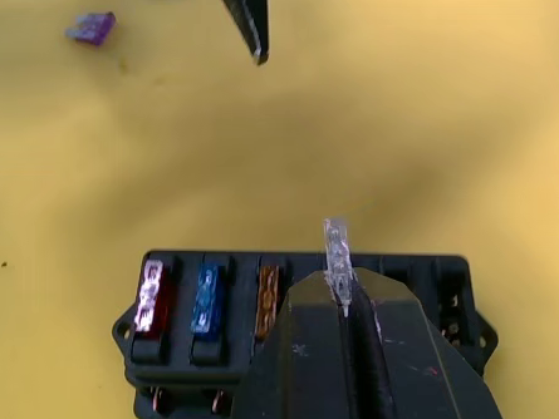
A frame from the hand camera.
range to the spot at [181, 85]: 20.8 centimetres
the spot at [400, 345] distance from viewpoint: 6.7 centimetres
far object the spot at [410, 277] vs the spot at [406, 388]: The spot at [410, 277]
